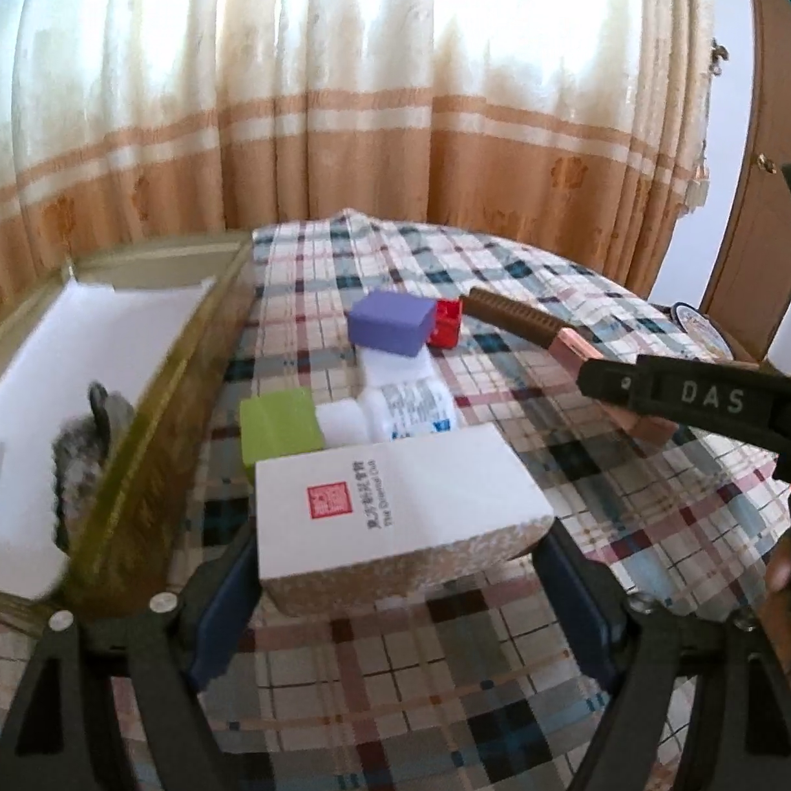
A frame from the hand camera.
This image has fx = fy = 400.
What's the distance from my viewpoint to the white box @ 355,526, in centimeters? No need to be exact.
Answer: About 9 cm
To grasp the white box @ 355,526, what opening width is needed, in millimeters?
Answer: About 43 mm
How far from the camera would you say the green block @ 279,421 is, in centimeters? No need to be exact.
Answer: About 15 cm
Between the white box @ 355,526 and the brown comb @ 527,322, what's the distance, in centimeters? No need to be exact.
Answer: About 21 cm
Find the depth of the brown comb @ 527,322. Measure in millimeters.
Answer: About 260 mm
